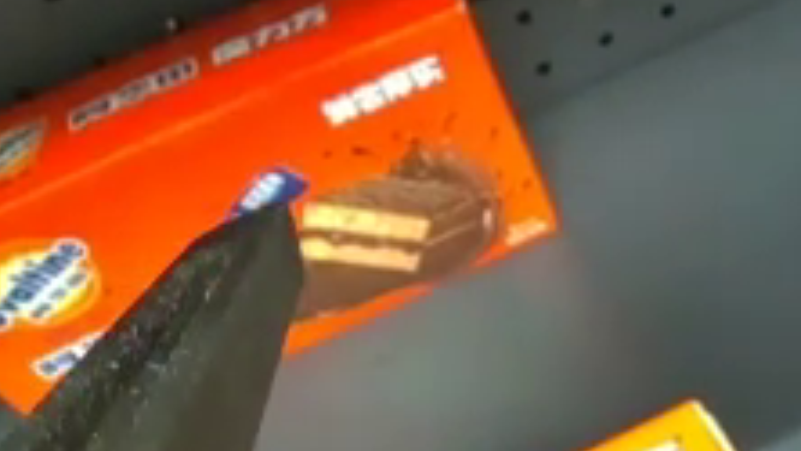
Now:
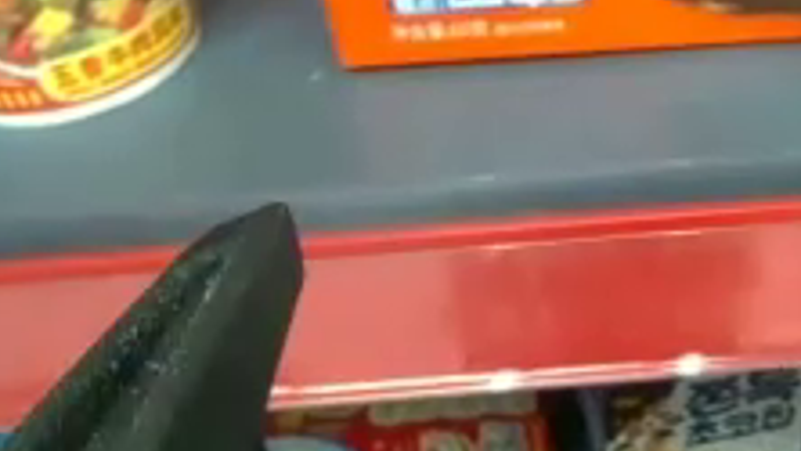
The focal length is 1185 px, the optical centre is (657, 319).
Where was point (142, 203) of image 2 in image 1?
out of view
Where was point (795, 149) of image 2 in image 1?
out of view
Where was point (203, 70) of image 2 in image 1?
out of view
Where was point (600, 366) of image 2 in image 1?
out of view
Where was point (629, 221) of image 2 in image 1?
out of view
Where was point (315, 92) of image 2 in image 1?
out of view
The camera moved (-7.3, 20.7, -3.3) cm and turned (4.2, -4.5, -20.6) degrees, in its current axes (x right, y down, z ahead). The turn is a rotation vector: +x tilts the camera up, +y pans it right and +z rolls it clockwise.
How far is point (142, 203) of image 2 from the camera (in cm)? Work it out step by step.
In image 1: out of view, so can't triangulate
Depth by eye: about 26.8 cm
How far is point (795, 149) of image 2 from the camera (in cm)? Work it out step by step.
In image 1: out of view, so can't triangulate
Depth by eye: about 27.6 cm
